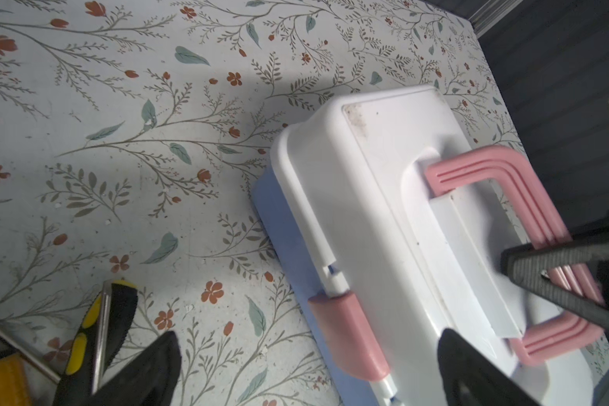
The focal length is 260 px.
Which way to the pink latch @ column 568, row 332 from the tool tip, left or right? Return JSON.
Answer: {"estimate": "right"}
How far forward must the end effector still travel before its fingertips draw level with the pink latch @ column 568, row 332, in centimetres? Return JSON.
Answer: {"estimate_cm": 4.3}
